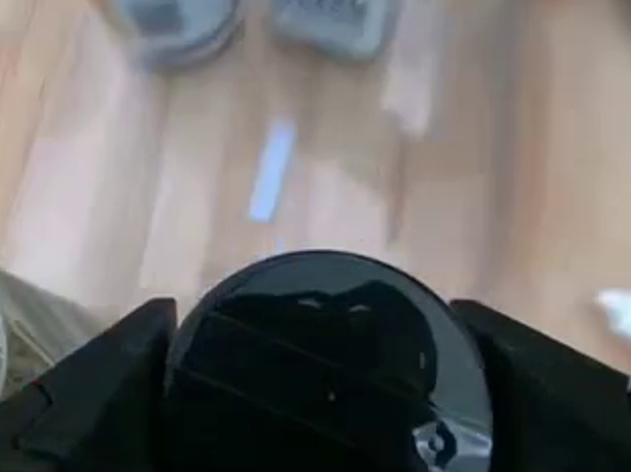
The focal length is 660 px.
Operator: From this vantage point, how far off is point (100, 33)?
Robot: From the viewpoint of this photo, point (100, 33) is 261 mm away.
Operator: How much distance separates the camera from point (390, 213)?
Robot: From the viewpoint of this photo, point (390, 213) is 241 mm away.
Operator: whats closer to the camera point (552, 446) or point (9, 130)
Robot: Of point (9, 130) and point (552, 446), the one nearer the lens is point (552, 446).
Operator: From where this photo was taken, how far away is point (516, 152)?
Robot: The camera sees point (516, 152) at a depth of 247 mm.
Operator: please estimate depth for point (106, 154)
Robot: In this image, the depth of point (106, 154) is roughly 247 mm.
